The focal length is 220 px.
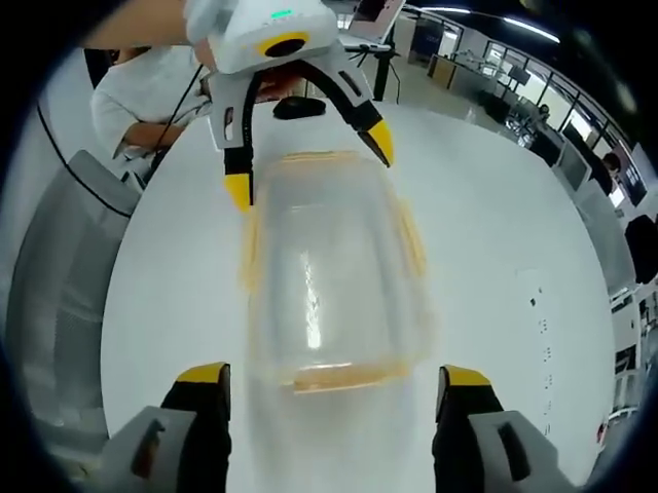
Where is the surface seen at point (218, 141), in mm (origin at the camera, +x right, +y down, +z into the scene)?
(-87, -95, 133)

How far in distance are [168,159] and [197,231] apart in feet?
0.758

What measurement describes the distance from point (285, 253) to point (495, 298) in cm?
24.1

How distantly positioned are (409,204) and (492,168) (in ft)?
0.891

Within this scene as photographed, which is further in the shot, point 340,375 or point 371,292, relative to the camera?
point 371,292

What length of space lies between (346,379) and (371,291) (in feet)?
0.271

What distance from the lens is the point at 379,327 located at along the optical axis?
18.2 cm

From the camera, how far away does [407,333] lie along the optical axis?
0.590 feet

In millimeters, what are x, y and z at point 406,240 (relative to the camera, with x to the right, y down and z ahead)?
(82, -24, 223)

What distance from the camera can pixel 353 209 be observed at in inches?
9.38

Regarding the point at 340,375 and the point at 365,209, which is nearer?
the point at 340,375

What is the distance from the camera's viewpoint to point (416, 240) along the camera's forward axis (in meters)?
0.224

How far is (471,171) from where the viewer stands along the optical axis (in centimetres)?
30.0

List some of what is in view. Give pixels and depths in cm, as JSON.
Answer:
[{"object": "container", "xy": [324, 277], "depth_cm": 20.1}]

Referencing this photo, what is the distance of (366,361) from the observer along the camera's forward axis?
0.553ft

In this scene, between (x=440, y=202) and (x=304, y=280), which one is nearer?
(x=304, y=280)

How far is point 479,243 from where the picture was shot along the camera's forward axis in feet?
0.750

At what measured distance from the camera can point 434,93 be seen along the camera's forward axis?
233.3cm
